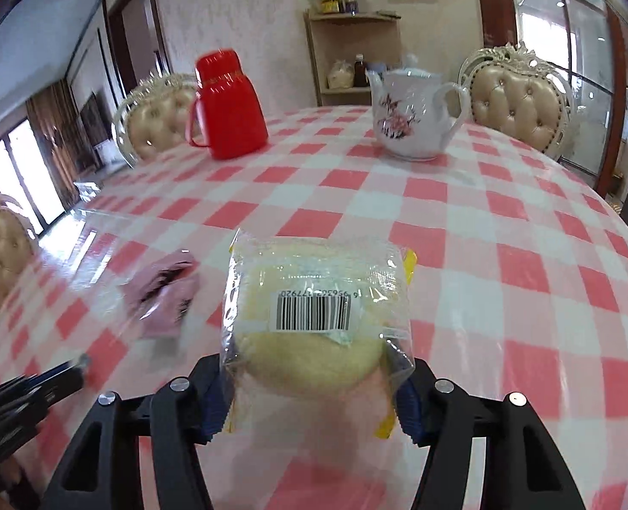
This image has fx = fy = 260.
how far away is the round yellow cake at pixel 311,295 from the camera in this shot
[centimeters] ~8.2 centimeters
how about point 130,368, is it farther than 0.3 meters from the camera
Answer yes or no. no
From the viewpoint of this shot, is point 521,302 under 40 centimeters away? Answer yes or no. yes
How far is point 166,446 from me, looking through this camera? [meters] ~0.044 meters
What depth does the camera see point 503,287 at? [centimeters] ~17.7 centimeters
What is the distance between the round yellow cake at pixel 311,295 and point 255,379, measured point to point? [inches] ~1.3 inches
